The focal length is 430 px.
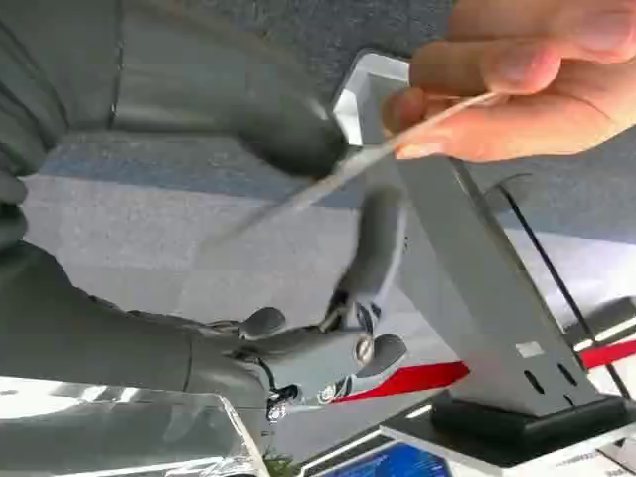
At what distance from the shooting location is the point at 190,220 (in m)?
1.603

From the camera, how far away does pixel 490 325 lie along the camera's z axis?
0.852m

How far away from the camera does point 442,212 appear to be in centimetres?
105.1

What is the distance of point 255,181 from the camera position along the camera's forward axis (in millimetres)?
1520

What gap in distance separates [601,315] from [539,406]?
4.427 m

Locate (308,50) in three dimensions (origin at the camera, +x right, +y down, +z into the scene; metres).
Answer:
(-0.025, -0.502, 1.145)

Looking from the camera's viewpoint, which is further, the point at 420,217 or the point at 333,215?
the point at 333,215

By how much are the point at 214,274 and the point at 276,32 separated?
1.190 meters

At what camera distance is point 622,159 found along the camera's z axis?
205.7 centimetres

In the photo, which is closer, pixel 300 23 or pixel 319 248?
pixel 300 23

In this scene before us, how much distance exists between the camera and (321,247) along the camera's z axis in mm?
2038

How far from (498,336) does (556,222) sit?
194.1cm

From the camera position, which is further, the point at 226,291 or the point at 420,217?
the point at 226,291

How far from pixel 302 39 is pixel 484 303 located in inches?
31.13

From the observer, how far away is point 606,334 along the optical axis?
425.3cm

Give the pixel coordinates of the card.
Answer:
(343, 174)

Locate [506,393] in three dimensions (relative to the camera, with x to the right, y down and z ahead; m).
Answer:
(0.348, 0.286, 0.787)

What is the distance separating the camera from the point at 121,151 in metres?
1.257
